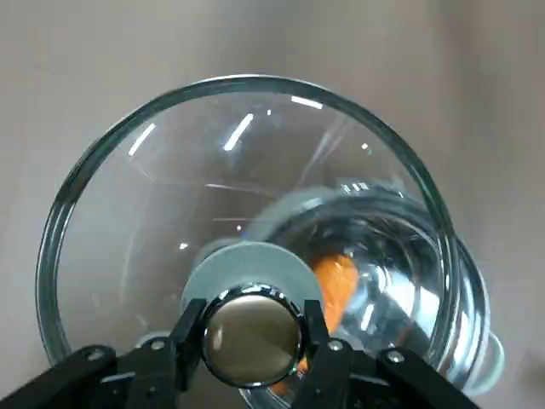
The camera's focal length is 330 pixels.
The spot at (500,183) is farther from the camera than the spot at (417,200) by 226 mm.
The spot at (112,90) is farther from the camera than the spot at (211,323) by 258 mm.
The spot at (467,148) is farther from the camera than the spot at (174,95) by 236 mm.
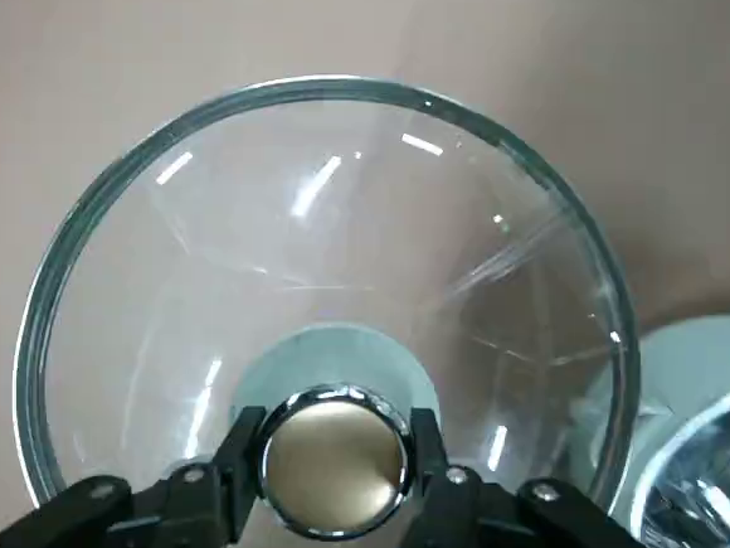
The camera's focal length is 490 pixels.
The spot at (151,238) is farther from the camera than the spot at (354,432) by 66 mm.
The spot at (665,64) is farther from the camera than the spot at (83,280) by 222 mm.
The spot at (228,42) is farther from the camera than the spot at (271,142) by 236 mm.
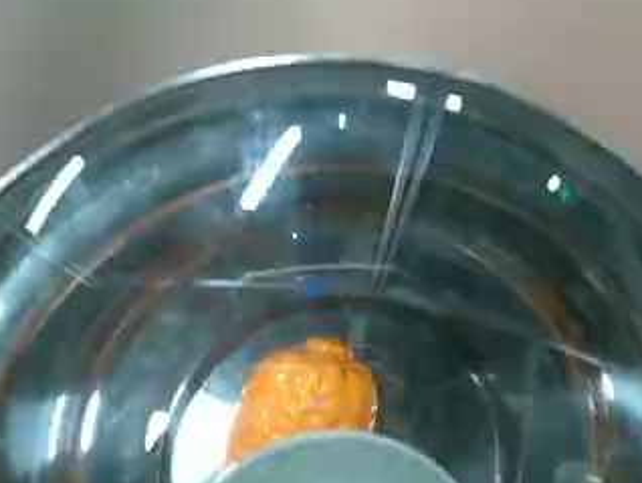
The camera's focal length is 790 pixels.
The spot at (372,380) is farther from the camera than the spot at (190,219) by 34 mm.
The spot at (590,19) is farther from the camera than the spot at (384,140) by 137 mm.
